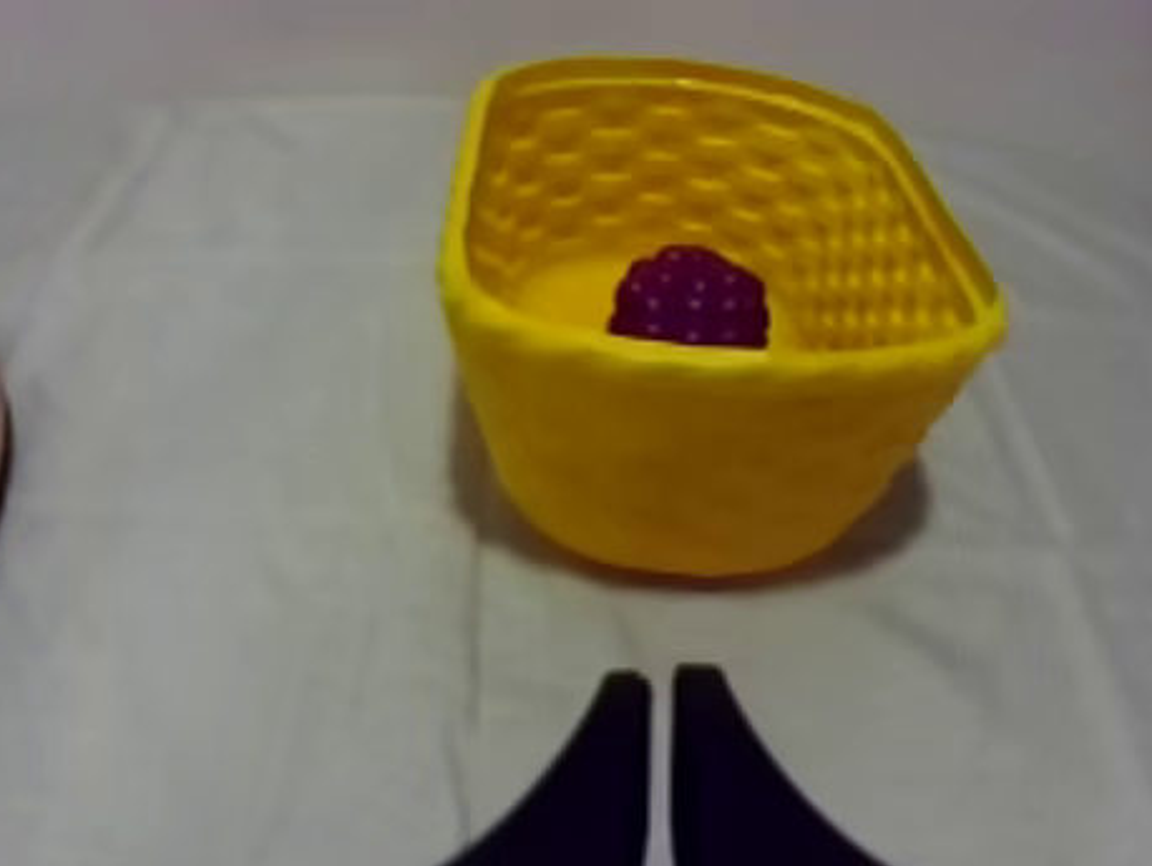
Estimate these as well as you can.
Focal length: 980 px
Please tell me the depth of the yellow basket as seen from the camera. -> ~0.285 metres.
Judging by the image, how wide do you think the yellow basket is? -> ~0.159 metres.
